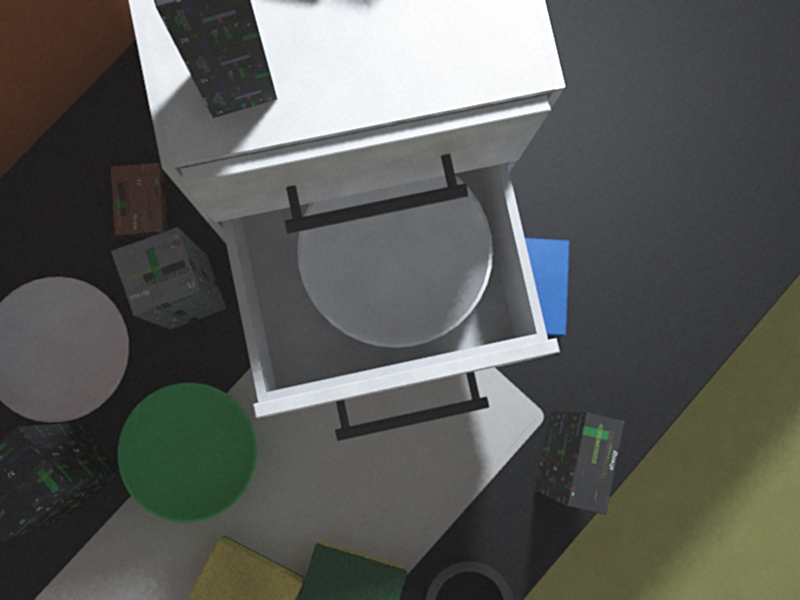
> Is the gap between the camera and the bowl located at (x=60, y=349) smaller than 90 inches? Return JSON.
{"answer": true}
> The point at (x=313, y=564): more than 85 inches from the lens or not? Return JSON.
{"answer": false}
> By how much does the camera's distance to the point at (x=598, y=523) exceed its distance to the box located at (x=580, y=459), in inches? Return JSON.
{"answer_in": 38.4}
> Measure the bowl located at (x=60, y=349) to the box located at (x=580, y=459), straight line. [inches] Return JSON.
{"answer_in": 23.4}
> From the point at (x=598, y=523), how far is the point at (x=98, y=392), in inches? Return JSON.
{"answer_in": 45.2}
